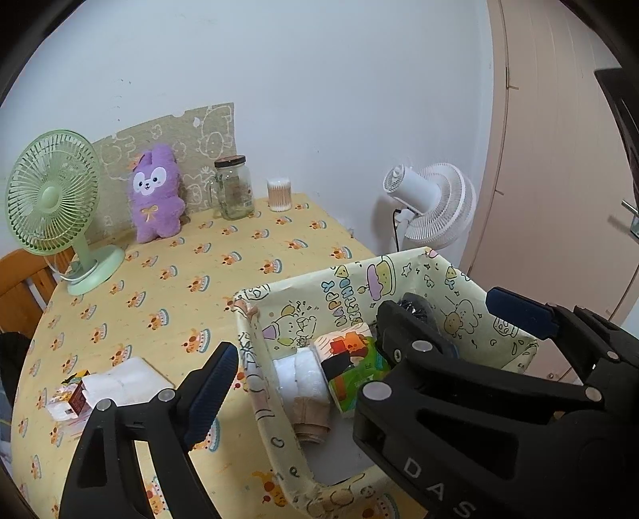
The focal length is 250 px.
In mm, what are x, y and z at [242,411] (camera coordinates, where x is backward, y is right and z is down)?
(-196, -74, 122)

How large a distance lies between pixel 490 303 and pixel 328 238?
342mm

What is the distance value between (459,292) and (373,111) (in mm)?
665

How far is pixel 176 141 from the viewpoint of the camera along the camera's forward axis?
1.490 feet

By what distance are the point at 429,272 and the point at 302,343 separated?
145mm

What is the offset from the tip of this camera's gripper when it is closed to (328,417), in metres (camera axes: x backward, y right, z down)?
(-0.046, 0.006, 0.076)

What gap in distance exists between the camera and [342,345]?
0.650ft

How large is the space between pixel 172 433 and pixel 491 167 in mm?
1246

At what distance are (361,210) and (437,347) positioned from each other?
77.7 cm

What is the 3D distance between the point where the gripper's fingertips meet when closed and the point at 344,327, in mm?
108

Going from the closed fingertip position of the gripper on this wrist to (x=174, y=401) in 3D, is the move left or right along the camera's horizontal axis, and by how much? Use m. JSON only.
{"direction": "left", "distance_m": 0.051}

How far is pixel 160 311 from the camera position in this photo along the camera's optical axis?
29.4 centimetres

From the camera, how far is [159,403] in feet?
0.21

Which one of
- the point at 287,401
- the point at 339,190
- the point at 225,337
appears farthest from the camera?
the point at 339,190

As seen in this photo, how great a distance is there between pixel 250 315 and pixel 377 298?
12.1 cm

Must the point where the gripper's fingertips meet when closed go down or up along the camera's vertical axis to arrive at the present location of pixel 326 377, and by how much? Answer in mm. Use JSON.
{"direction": "down", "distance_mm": 42}

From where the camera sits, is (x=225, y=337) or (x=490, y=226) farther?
(x=490, y=226)

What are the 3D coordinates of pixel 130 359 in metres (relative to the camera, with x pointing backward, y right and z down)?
(-0.203, -0.214, 0.090)

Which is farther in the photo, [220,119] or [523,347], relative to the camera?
[220,119]

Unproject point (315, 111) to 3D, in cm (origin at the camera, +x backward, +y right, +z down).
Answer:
(-55.6, -1.9, -45.6)

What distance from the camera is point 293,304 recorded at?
0.20 metres

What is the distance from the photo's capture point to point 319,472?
14.9 centimetres

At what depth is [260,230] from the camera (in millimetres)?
479

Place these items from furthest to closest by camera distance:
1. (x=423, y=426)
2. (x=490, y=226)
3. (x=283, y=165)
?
1. (x=490, y=226)
2. (x=283, y=165)
3. (x=423, y=426)

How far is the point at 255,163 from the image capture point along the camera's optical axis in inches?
22.86

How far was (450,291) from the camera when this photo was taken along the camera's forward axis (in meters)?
0.21

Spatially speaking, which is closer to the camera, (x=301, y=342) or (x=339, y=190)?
(x=301, y=342)
